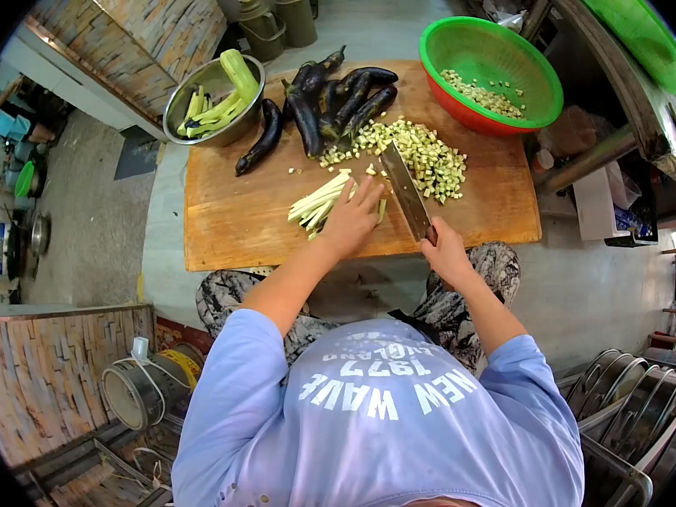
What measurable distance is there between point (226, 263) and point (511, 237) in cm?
65.0

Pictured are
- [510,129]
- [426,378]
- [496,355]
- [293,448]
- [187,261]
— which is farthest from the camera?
[187,261]

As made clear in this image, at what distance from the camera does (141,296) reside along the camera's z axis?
937 mm

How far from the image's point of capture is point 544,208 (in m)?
0.69

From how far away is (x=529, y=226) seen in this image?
49.0cm

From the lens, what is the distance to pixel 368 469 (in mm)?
147

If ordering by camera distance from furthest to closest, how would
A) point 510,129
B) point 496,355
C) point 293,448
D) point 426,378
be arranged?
point 510,129, point 496,355, point 426,378, point 293,448

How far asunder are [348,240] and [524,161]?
1.641 ft

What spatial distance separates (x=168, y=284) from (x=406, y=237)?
0.97m

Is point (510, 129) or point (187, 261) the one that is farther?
point (187, 261)

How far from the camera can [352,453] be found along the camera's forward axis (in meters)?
0.16

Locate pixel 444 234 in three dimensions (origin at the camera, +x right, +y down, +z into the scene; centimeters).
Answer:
(17.0, -3.1, 39.0)

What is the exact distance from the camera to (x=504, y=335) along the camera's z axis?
30.9 centimetres

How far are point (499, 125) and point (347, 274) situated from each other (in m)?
0.64

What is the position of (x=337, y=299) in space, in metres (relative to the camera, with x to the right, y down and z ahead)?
(-0.001, 0.155, 0.878)

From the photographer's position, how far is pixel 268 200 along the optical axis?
544mm

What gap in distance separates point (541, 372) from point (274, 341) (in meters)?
0.36

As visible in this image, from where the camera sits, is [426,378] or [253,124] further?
[253,124]

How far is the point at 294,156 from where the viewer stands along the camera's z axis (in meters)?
0.56

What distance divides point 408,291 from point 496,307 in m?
0.54

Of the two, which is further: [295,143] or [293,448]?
[295,143]

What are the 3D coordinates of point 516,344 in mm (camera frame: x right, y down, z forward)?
(257, 131, 294)

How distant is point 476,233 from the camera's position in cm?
50.2
